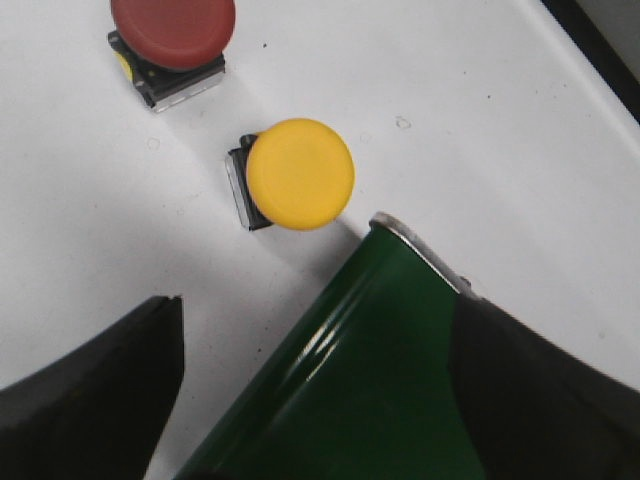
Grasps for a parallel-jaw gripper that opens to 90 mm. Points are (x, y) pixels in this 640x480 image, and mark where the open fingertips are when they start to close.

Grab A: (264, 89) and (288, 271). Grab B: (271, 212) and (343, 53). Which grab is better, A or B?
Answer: A

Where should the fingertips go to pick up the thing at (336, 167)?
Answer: [[260, 105], [307, 253]]

